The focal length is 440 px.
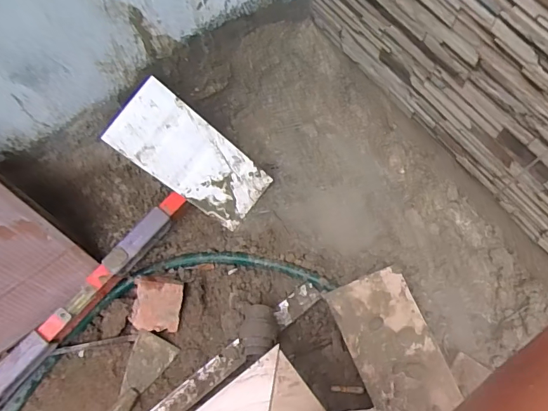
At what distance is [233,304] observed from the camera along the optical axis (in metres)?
0.682

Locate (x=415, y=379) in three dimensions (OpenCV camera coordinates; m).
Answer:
(0.201, 0.248, 0.617)

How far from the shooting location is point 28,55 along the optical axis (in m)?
0.478

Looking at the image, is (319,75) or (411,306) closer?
(411,306)

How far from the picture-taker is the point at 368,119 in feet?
2.447

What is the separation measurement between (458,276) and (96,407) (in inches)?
22.80

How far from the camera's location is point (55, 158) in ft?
2.055

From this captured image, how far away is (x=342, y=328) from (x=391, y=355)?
79mm

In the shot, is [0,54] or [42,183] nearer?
[0,54]

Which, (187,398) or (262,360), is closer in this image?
(262,360)

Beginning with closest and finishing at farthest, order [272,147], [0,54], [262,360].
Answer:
[0,54] → [262,360] → [272,147]

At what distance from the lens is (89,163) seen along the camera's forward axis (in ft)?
2.200

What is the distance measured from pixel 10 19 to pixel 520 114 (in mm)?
525

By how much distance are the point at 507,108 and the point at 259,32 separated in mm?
383

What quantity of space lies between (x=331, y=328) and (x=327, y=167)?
264 millimetres

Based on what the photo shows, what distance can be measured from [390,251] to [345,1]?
1.227ft

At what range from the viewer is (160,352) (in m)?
0.676

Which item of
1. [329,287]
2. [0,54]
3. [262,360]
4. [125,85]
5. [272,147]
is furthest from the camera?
[272,147]

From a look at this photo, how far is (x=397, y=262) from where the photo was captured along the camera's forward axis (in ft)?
2.235

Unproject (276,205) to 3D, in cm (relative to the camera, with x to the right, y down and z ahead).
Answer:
(0.4, 0.0, 73.0)

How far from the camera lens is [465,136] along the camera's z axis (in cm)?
56.2

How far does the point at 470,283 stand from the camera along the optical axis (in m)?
0.664

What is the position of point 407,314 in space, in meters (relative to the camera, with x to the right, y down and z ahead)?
(0.198, 0.161, 0.643)
